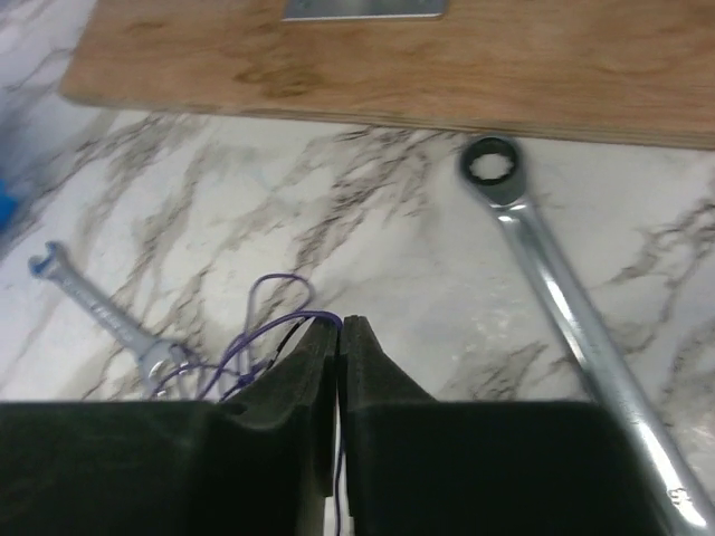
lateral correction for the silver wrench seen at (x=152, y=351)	Left: 10.9 cm
